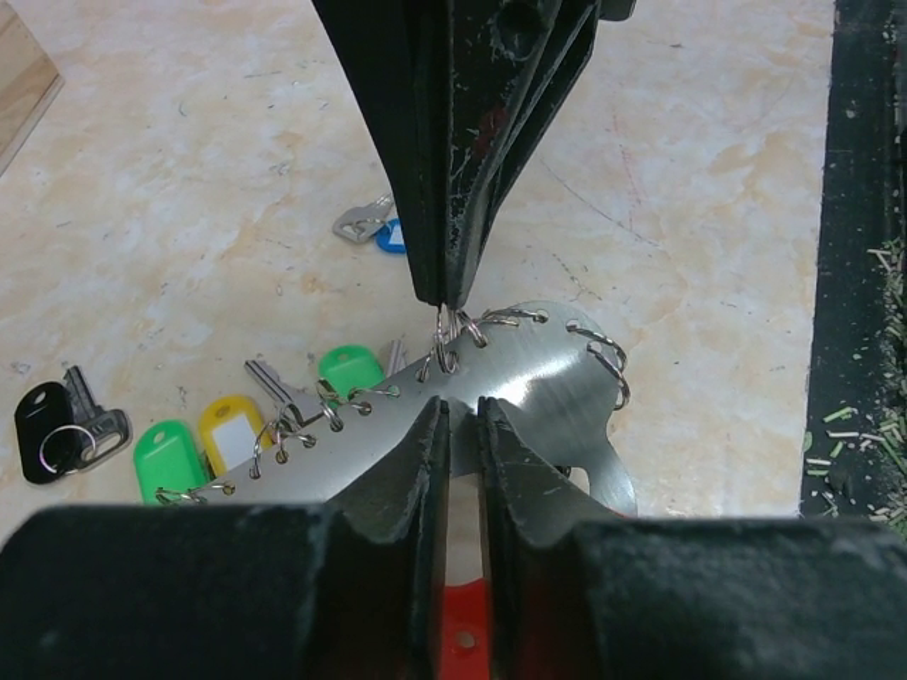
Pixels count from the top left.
<question>Which side of the jaws is the ringed metal plate @ (536, 364) on in the picture, left or right?</question>
<answer>right</answer>
<question>Quick one: in the image, is the ringed metal plate @ (536, 364) right of the black tag or left of it?</question>
<answer>right</answer>
<question>So if the arm pushes the gripper 22 mm forward, do the fingertips end up past the black tag or not?</question>
<answer>nope</answer>
